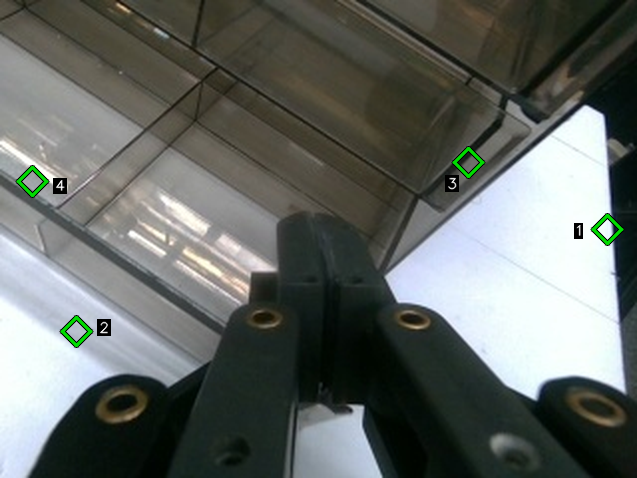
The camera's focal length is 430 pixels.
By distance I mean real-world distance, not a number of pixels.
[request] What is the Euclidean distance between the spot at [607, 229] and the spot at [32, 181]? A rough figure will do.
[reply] 241 millimetres
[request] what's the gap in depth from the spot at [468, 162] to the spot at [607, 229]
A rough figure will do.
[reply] 113 millimetres
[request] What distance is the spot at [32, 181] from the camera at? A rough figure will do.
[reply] 116 millimetres
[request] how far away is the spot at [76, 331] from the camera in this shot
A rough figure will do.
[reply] 102 millimetres
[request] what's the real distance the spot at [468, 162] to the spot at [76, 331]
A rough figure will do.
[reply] 103 millimetres
